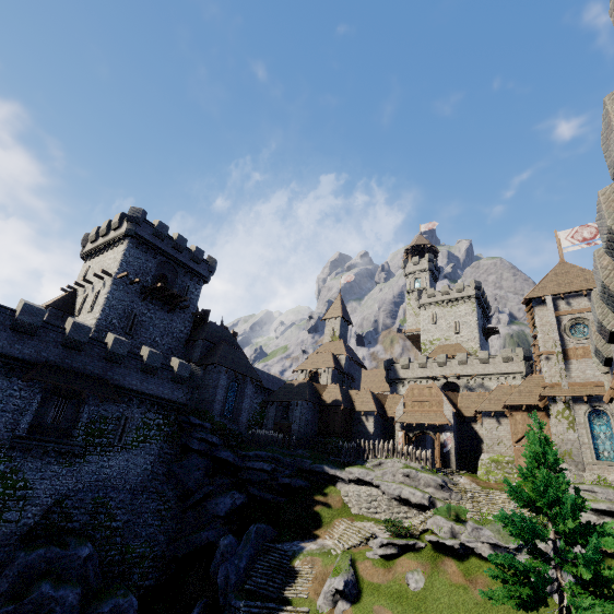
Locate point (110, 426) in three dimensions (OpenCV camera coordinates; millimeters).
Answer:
(-14776, 9072, 25910)

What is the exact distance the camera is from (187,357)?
38501 mm

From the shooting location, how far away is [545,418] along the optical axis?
3032cm

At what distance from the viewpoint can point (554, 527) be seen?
446 inches

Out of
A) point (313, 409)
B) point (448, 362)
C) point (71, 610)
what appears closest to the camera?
point (71, 610)

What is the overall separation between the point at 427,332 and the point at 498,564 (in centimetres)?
5549

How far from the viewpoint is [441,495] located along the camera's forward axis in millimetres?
28573

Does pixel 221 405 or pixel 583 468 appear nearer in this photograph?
pixel 583 468

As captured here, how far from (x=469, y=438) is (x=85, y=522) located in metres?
36.2

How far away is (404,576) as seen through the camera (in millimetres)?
20724

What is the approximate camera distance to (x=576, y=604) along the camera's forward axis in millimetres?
10018

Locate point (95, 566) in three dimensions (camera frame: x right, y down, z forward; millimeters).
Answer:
(-13754, 16927, 22005)

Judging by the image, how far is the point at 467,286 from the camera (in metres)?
63.5

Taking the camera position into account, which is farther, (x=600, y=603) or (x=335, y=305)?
(x=335, y=305)

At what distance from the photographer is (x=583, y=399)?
26914 millimetres

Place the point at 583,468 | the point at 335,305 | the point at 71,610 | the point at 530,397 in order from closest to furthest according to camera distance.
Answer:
the point at 71,610 → the point at 583,468 → the point at 530,397 → the point at 335,305

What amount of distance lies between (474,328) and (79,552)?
2328 inches

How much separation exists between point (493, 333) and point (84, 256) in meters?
65.0

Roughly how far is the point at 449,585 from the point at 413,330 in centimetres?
5203

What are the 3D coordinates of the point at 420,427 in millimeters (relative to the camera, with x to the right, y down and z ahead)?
(12727, 13676, 38908)

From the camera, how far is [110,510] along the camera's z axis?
80.1ft

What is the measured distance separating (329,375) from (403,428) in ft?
41.8

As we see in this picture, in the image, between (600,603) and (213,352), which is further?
(213,352)
